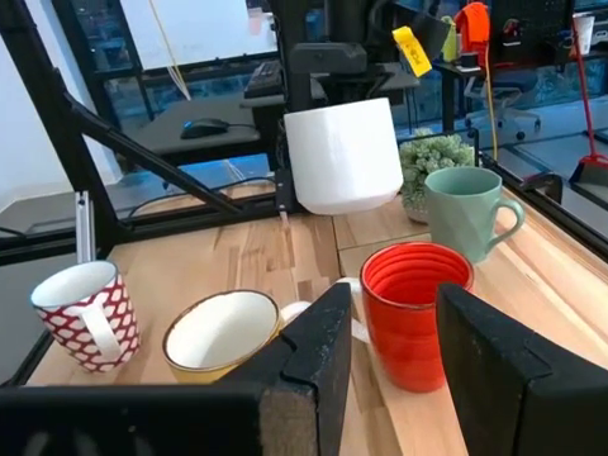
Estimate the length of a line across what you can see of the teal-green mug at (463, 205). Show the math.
Real size ≈ 11.3 cm
Opposite edges: (434, 172), (497, 243)
Size in the image = √((497 - 434)² + (243 - 172)²) = 95 px
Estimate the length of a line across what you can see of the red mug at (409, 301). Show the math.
Real size ≈ 11.8 cm
Opposite edges: (389, 380), (425, 242)
Size in the image = √((425 - 389)² + (380 - 242)²) = 143 px
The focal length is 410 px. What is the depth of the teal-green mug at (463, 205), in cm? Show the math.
Distance from the camera = focal length · real size / size in the image = 410 · 11.3 / 95 = 48.8 cm
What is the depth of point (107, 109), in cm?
325.8
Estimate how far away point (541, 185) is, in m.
0.732
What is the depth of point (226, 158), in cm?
105.3
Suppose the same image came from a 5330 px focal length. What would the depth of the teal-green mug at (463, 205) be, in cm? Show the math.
Distance from the camera = focal length · real size / size in the image = 5330 · 11.3 / 95 = 634.0 cm
